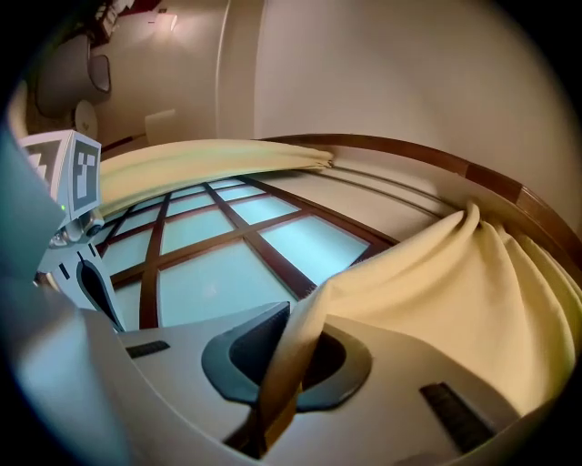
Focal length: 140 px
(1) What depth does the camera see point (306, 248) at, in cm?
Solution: 32.7 cm.
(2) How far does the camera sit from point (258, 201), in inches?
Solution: 23.4 in.
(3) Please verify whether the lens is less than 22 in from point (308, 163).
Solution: No.
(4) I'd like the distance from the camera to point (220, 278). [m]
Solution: 0.238 m.
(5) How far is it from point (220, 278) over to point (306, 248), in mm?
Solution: 198 mm.
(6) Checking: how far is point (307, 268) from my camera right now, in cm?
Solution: 27.2 cm.
